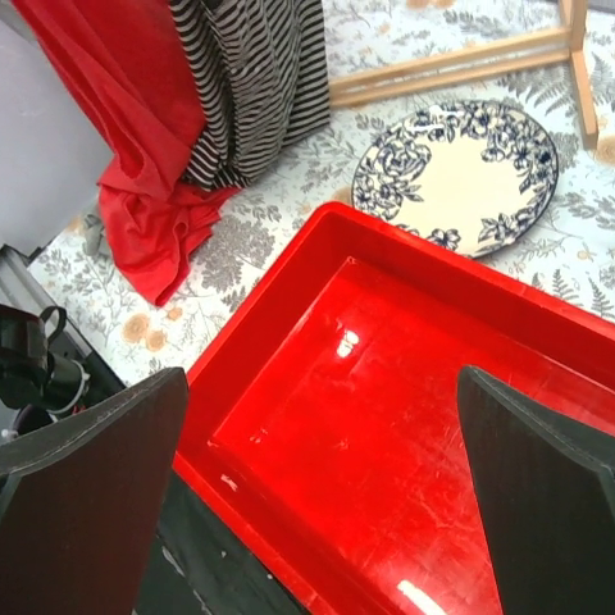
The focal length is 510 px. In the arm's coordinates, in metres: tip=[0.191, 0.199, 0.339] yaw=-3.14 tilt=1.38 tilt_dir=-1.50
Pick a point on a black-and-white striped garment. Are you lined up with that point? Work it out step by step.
Black-and-white striped garment: pixel (256, 54)
Spot straight below the gripper: (452, 512)
Gap right in the picture ≈ -0.112 m
Gap up in the picture ≈ 0.383 m
Picture right, in the arm's axes = (cos(yaw), sin(yaw)) = (cos(-3.14), sin(-3.14)) = (-1.000, -0.002)
Picture up, in the arm's axes = (-sin(yaw), cos(yaw)) = (0.002, -1.000)
Move = gap right × picture right + gap up × picture up = -0.112 × (-1.000, -0.002) + 0.383 × (0.002, -1.000) = (0.113, -0.383) m
Goal = tip + move = (0.191, 0.199) + (0.113, -0.383) = (0.304, -0.184) m
Distance to move = √(0.113² + (-0.383)²) = 0.399 m
Lined up (within 0.02 m)? 0.399 ≥ 0.02, so no
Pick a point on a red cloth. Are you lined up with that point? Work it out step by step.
Red cloth: pixel (114, 51)
Spot straight below the gripper: (452, 512)
Gap right in the picture ≈ -0.229 m
Gap up in the picture ≈ 0.372 m
Picture right, in the arm's axes = (cos(yaw), sin(yaw)) = (cos(-3.14), sin(-3.14)) = (-1.000, -0.002)
Picture up, in the arm's axes = (-sin(yaw), cos(yaw)) = (0.002, -1.000)
Move = gap right × picture right + gap up × picture up = -0.229 × (-1.000, -0.002) + 0.372 × (0.002, -1.000) = (0.230, -0.372) m
Goal = tip + move = (0.191, 0.199) + (0.230, -0.372) = (0.421, -0.173) m
Distance to move = √(0.230² + (-0.372)²) = 0.437 m
Lined up (within 0.02 m)? 0.437 ≥ 0.02, so no
